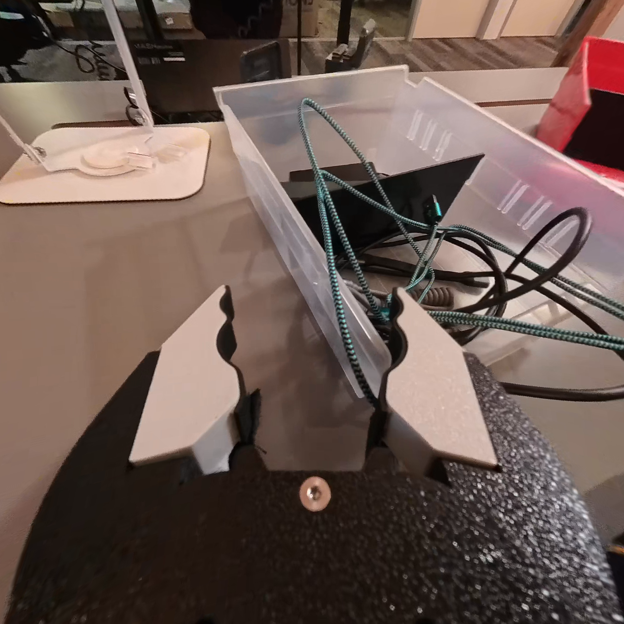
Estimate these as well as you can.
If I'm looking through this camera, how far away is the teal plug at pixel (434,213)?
23.8 centimetres
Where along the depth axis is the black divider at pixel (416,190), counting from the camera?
23.3 centimetres
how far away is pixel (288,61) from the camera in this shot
45.9 centimetres
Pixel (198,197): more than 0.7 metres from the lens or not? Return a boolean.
false
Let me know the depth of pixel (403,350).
9.1 centimetres
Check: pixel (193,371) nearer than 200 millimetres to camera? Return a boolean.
true
